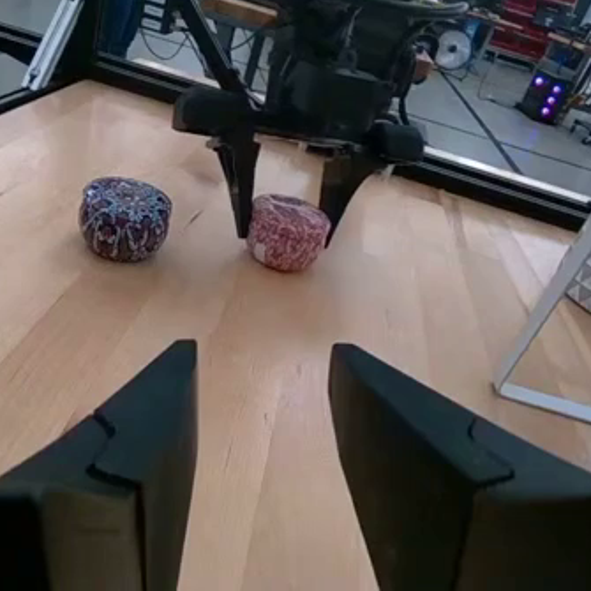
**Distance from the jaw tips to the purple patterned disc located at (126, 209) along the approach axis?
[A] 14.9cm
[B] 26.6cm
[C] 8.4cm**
B

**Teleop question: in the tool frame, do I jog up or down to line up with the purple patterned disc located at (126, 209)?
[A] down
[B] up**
A

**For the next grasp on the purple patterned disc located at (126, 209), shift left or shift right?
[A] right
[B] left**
B

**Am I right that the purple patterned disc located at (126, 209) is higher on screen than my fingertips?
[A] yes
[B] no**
A

